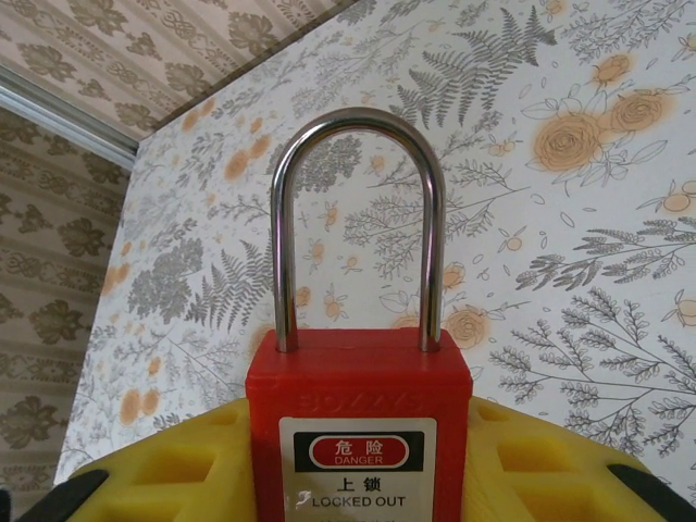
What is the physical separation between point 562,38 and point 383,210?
7.23 inches

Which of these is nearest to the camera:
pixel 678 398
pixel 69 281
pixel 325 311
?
pixel 678 398

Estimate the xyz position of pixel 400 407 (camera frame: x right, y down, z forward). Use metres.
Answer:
(0.009, 0.025, 0.074)

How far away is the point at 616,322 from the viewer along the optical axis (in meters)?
0.232

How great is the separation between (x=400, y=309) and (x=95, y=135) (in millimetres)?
662

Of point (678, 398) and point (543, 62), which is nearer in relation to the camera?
point (678, 398)

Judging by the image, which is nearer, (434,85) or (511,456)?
(511,456)

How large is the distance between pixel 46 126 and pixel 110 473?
798 millimetres

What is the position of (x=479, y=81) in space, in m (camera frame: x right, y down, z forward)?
(0.104, -0.146, 0.342)

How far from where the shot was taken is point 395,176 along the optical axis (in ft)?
1.184

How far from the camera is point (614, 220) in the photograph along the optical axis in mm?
250

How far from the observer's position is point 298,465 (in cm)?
7.7

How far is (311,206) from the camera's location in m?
0.410

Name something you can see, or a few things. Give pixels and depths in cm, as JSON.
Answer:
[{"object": "shackle", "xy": [359, 125], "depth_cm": 6.9}, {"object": "padlock", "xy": [359, 402], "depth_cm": 7.3}]

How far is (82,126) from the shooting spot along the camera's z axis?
69.4 centimetres

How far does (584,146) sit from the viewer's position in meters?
0.274

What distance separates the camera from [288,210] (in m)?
0.074

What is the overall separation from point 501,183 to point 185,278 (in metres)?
0.369
